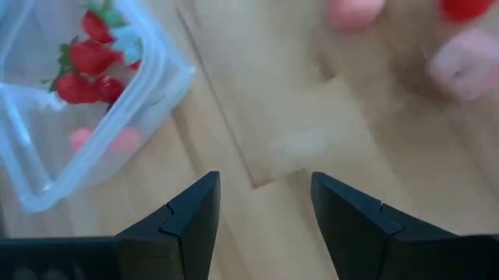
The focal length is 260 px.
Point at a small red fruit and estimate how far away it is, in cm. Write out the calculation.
Location: (94, 26)
Opposite edges: (89, 36), (104, 22)
Apparent size = sqrt((104 - 89)^2 + (36 - 22)^2) = 21 px
Physical size ≈ 1.8 cm
Depth = focal length * physical size / apparent size = 260 * 1.8 / 21 = 22.3 cm
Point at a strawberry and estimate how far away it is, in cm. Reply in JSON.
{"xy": [92, 57], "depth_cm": 22.4}
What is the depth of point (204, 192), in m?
0.083
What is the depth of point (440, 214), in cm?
13.8
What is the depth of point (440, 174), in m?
0.138
